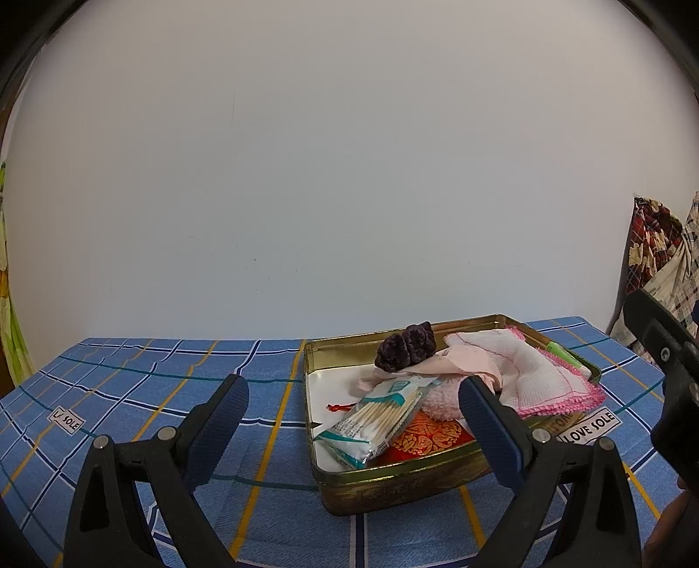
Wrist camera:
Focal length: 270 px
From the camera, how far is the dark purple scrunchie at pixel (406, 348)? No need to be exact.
21 cm

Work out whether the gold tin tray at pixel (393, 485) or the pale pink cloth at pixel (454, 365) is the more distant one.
the pale pink cloth

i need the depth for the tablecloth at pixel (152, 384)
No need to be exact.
29 cm

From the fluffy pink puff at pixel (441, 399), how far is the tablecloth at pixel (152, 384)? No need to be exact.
36 cm

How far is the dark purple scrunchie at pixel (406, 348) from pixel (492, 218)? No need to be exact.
30 cm

